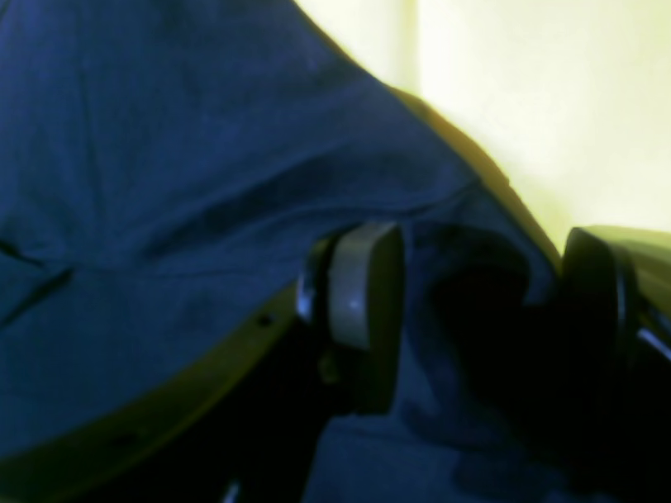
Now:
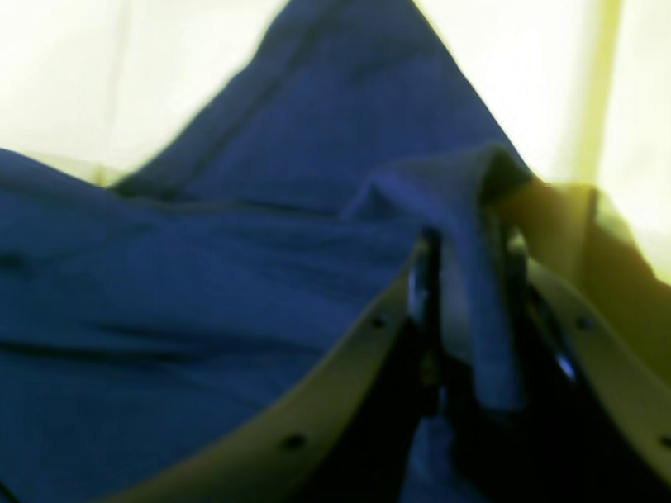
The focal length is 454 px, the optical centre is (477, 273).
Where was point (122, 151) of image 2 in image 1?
out of view
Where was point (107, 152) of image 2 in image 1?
out of view
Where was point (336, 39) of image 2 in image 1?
out of view
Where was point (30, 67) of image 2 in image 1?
out of view
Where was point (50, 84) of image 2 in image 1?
out of view
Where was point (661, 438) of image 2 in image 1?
on the gripper
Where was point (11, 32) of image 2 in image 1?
out of view
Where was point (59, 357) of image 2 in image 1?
out of view
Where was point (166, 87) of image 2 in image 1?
out of view
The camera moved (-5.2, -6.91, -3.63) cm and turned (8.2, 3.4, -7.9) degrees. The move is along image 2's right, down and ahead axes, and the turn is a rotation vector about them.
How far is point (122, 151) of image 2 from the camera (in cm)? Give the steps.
Same point in image 1: out of view, so can't triangulate
Depth ≈ 23.3 cm
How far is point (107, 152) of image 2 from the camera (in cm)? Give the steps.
Same point in image 1: out of view, so can't triangulate
Depth ≈ 23.6 cm
